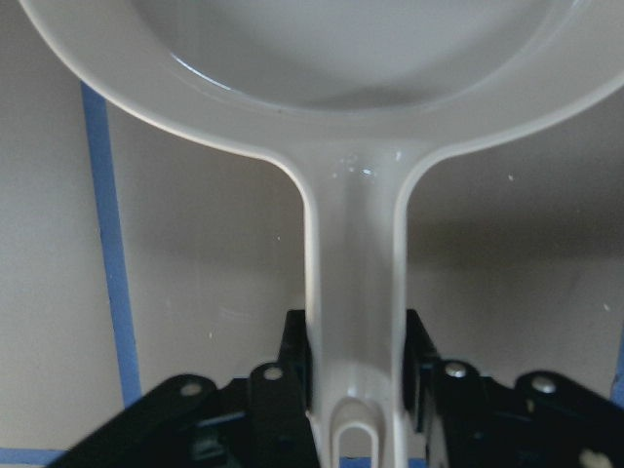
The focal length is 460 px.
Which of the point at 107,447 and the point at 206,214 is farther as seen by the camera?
the point at 206,214

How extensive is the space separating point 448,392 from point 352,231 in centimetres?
5.9

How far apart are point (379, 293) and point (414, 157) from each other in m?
0.044

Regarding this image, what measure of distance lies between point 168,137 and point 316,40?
0.243 feet

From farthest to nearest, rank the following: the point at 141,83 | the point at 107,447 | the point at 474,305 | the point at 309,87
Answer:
1. the point at 474,305
2. the point at 309,87
3. the point at 141,83
4. the point at 107,447

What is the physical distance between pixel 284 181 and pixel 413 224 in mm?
60

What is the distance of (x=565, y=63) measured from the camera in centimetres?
15.8

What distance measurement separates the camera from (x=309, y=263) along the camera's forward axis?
0.147m

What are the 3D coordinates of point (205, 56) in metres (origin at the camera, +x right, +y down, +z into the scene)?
(-0.046, -0.071, 0.183)

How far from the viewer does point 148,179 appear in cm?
19.9

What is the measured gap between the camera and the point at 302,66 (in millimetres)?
184

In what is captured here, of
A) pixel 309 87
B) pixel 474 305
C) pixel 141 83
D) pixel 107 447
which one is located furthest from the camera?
pixel 474 305

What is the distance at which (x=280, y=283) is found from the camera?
0.208 m

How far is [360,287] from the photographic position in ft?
0.474

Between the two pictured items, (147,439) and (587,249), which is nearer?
(147,439)

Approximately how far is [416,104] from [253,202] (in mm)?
80

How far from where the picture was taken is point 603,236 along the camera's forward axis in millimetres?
199

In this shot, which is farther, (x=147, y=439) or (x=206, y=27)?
(x=206, y=27)

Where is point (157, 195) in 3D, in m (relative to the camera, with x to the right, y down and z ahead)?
(-0.071, -0.016, 0.200)

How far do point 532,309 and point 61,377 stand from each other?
226 mm

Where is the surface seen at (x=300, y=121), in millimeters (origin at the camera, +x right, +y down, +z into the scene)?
(-8, -44, 180)

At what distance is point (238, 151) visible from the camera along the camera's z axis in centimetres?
14.9

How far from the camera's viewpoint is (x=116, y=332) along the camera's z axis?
216 mm
